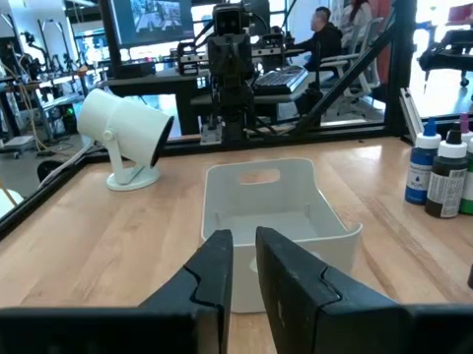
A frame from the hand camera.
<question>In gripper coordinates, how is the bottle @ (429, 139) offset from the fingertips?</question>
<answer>Move the gripper 271 mm to the right, 34 mm down and 309 mm forward.</answer>
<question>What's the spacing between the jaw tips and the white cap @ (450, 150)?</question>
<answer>About 391 mm.</answer>
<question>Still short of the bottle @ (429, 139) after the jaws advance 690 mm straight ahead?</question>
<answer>no</answer>
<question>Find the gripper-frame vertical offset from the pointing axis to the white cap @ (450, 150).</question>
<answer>Go 40 mm down.</answer>
